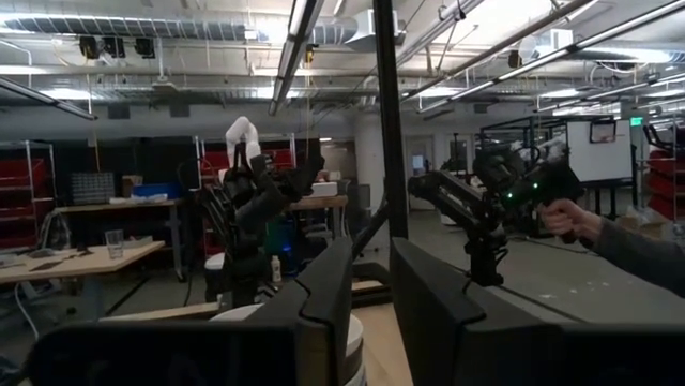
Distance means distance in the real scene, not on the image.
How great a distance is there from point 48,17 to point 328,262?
4580 millimetres

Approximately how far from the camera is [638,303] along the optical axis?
2.707 meters

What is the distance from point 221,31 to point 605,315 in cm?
428.9

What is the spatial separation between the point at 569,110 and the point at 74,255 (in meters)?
6.214

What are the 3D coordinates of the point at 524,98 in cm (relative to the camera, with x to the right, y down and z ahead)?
(280.2, -152.5, 535.3)

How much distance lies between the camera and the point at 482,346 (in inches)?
2.03

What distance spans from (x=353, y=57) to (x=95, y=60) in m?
3.151

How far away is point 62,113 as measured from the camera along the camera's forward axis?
15.111ft

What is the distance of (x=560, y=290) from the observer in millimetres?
3117

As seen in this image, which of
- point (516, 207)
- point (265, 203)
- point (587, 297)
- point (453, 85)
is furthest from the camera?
point (453, 85)

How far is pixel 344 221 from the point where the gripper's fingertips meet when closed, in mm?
2819

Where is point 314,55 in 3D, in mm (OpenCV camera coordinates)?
(-411, -1885, 4625)

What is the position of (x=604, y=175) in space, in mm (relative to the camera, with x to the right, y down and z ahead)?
(3250, -263, 4297)

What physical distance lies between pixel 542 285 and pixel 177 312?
10.982ft

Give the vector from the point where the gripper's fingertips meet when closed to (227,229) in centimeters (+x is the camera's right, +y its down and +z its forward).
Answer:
(-25.0, 5.0, 59.8)

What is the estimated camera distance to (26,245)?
150.23 inches

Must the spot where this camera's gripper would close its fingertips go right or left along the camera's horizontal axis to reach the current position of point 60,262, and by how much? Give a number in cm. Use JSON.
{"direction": "left", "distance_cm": 164.4}

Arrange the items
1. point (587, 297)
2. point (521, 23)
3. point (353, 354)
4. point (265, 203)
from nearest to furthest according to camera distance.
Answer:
point (353, 354) < point (265, 203) < point (587, 297) < point (521, 23)

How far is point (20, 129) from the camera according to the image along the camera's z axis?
4494 mm

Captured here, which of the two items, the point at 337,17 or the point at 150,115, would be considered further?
the point at 150,115

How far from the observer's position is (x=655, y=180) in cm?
382.6

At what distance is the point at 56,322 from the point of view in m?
2.968

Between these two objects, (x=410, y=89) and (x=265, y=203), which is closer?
(x=265, y=203)

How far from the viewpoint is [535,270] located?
369.1 centimetres

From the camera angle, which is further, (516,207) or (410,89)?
(410,89)

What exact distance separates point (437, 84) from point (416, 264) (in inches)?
218.48

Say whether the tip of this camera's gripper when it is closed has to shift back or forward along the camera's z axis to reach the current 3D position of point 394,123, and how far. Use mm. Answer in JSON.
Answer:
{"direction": "forward", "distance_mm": 691}
